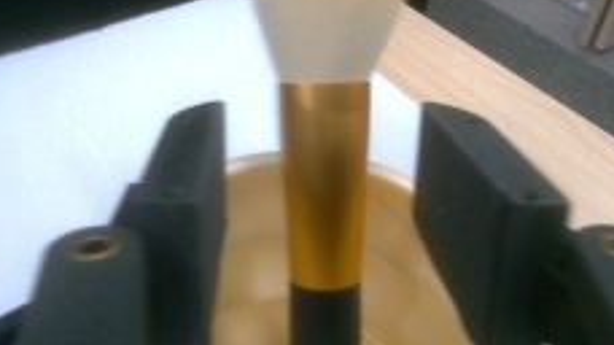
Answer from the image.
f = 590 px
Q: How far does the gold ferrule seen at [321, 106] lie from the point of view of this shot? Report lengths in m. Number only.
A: 0.094
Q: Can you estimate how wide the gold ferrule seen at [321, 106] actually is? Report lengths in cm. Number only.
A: 1.3
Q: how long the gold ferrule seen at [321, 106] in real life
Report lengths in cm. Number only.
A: 3.5
